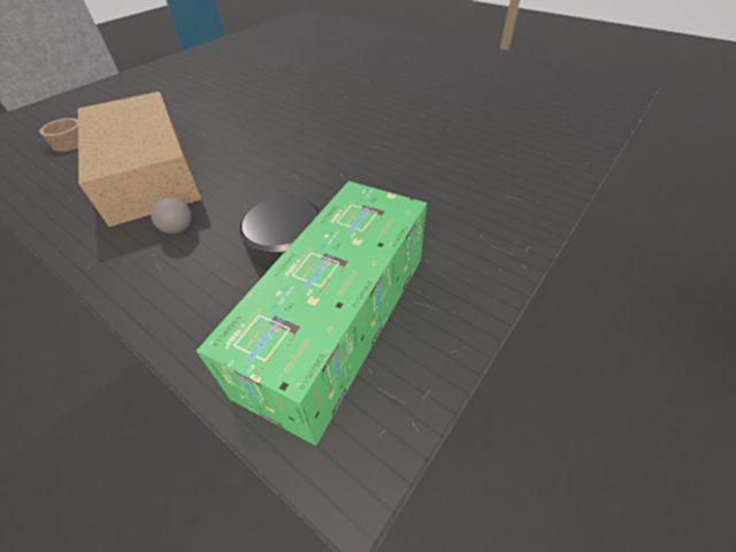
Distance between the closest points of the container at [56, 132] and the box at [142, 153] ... 37 millimeters
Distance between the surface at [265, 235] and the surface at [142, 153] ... 195 millimeters
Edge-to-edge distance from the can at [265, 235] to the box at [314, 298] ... 19 millimeters
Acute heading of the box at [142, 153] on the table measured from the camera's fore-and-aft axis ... 26°
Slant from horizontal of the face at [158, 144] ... 0°
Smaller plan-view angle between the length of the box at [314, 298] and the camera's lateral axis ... 63°
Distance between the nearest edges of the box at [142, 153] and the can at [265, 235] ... 102 millimeters
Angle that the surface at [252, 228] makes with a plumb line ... 90°
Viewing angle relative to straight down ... 42°
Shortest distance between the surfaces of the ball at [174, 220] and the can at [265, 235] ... 70 millimeters
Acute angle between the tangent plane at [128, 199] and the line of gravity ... 0°
